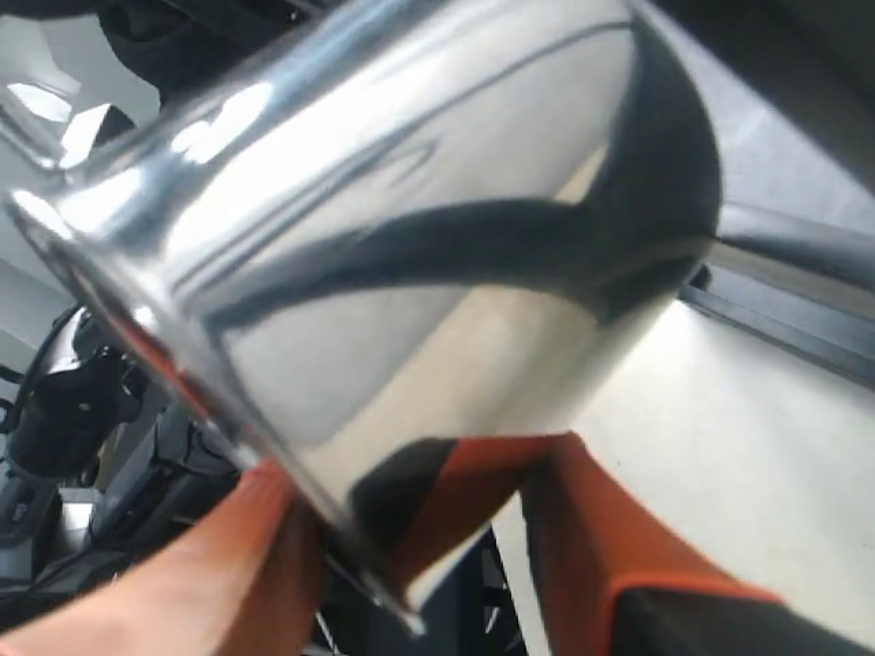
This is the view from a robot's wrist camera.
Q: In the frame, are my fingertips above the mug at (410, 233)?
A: no
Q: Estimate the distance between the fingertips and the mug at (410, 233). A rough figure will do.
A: 6 centimetres
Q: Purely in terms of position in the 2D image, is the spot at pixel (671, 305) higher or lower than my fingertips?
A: higher
